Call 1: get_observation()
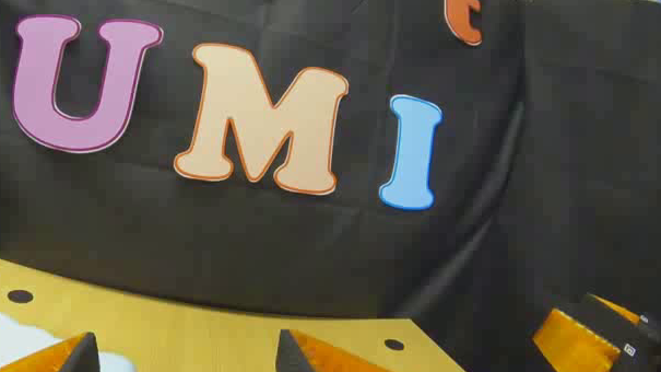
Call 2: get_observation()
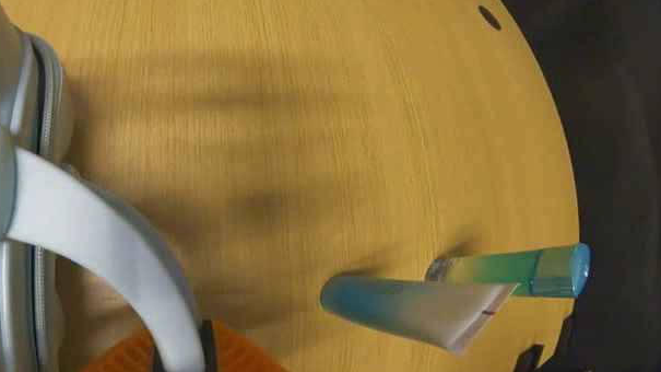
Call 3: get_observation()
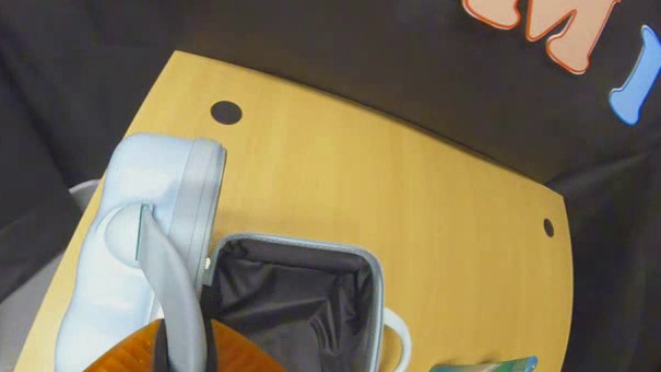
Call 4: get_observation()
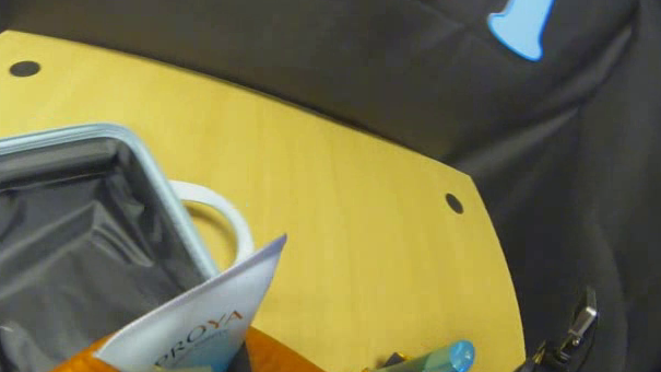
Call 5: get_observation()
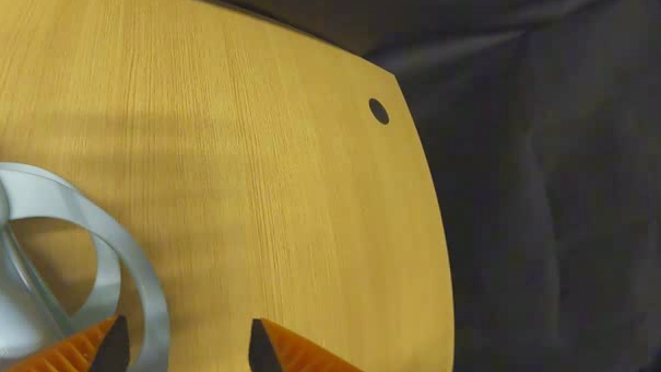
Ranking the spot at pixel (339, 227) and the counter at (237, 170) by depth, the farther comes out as the spot at pixel (339, 227).
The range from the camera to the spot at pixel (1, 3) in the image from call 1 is 15 inches.
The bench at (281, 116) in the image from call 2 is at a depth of 9 inches.
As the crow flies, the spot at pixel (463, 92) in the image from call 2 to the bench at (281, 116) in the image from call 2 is 9 inches.
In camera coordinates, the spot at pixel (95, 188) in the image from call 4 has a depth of 12 inches.
